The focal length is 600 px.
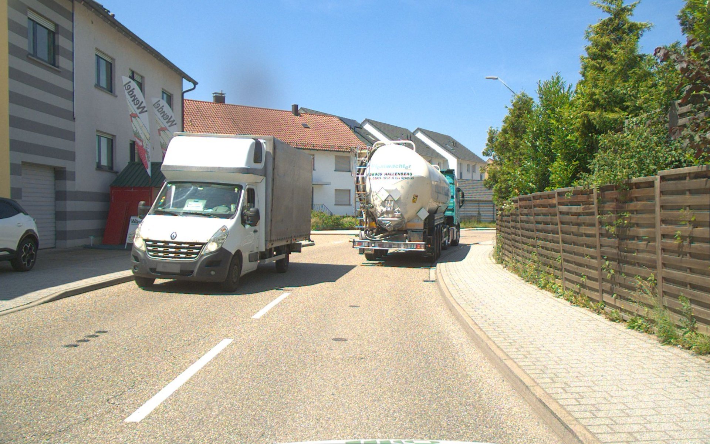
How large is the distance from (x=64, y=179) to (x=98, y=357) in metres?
14.5

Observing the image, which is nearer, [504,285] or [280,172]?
[504,285]

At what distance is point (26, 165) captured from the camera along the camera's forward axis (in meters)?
17.3

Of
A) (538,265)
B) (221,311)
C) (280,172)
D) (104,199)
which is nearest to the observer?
(221,311)

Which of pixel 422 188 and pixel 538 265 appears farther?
pixel 422 188

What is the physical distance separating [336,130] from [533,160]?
38.5 metres

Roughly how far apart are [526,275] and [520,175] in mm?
4232

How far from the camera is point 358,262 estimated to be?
65.9 feet

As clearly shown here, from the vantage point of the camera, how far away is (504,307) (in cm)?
969

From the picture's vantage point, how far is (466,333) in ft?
26.9

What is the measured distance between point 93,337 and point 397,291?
264 inches

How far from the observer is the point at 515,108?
59.9 ft

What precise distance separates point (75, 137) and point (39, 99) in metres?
2.25

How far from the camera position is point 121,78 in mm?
23231

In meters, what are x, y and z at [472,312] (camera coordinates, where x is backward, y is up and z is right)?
(-9.38, -1.40, 1.76)

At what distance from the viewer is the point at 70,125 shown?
19209mm

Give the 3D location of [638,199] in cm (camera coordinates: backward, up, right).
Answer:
(-761, 23, 353)

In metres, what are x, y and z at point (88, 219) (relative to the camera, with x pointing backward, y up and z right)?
(-20.30, -0.02, -9.26)

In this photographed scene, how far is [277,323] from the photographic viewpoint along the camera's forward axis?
864 centimetres

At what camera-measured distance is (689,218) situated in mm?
6419

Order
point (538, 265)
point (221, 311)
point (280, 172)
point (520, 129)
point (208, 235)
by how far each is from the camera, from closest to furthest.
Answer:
point (221, 311) < point (208, 235) < point (538, 265) < point (280, 172) < point (520, 129)

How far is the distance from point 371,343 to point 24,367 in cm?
380

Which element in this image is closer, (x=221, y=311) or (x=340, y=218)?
(x=221, y=311)
